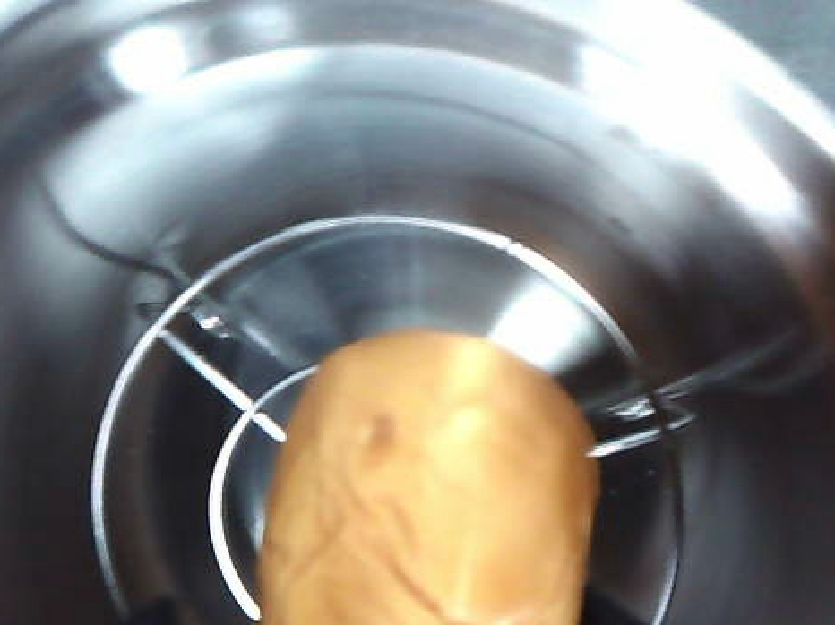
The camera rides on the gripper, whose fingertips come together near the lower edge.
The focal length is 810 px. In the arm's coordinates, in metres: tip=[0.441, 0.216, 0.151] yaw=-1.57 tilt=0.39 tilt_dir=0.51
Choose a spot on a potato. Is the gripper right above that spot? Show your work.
Potato: pixel (418, 609)
Spot straight below the gripper: (382, 621)
Gap right in the picture ≈ 0.008 m
Gap up in the picture ≈ 0.008 m
Picture right, in the arm's axes = (cos(yaw), sin(yaw)) = (cos(-1.57), sin(-1.57)) = (0.001, -1.000)
Picture up, in the arm's axes = (-sin(yaw), cos(yaw)) = (1.000, 0.001)
Move = gap right × picture right + gap up × picture up = 0.008 × (0.001, -1.000) + 0.008 × (1.000, 0.001) = (0.008, -0.008) m
Target = tip + move = (0.441, 0.216) + (0.008, -0.008) = (0.449, 0.208) m
Length of the move = √(0.008² + (-0.008)²) = 0.011 m
Lined up (within 0.02 m)? 0.011 < 0.02, so yes
